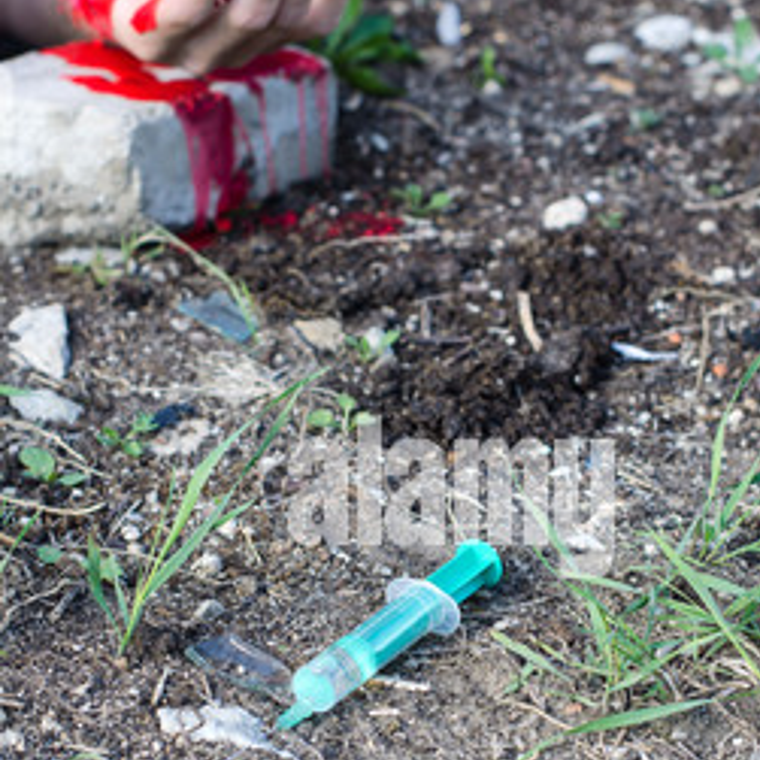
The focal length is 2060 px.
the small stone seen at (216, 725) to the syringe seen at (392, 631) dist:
72mm
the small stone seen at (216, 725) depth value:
724mm
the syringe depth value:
742mm
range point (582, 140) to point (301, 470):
297mm
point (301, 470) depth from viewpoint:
823mm
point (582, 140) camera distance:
1031mm
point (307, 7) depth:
914mm
